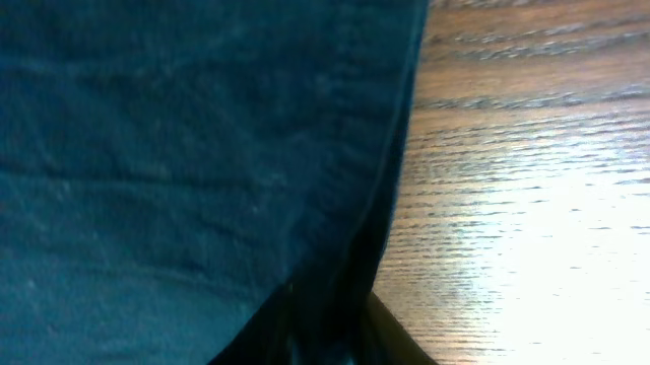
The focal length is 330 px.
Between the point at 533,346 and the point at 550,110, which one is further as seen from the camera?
the point at 533,346

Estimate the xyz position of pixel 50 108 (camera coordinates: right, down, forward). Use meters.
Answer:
(-0.078, -0.021, 0.093)

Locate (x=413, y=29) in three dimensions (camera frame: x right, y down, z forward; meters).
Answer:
(0.019, -0.032, 0.069)

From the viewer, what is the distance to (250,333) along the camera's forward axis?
6.6 centimetres

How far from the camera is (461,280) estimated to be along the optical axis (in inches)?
3.47

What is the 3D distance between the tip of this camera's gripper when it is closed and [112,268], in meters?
0.073

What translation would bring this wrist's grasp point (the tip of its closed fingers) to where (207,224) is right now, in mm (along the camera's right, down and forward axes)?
(-34, -22, 3)

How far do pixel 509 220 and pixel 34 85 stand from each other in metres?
0.131

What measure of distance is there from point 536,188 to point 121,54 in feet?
0.348

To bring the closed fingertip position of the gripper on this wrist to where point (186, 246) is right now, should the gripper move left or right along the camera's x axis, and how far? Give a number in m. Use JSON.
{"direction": "left", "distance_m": 0.042}

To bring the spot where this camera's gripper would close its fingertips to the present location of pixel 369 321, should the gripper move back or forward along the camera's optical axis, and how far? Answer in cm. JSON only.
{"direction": "back", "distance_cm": 1.9}

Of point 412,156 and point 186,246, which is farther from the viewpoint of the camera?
point 186,246

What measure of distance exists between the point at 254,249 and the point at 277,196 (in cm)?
1.9

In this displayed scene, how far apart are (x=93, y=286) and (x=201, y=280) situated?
0.044 m

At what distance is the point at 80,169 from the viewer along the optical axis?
0.325ft

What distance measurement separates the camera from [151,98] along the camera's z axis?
0.086 meters

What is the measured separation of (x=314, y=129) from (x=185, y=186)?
0.042 meters

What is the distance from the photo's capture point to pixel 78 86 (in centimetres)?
8.9

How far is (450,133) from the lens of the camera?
0.077 m

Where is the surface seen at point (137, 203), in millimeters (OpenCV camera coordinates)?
(-56, 7, 100)

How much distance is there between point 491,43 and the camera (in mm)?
69

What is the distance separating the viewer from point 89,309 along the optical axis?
120 mm

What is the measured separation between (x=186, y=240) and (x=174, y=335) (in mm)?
43

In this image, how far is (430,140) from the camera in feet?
0.257
